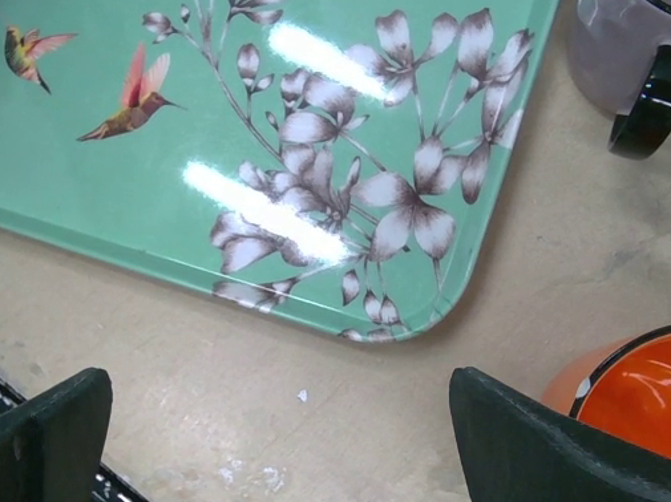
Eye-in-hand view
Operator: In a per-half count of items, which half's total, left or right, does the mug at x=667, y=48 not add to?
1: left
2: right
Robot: 1
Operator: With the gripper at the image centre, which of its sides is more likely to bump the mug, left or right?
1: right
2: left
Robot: 1
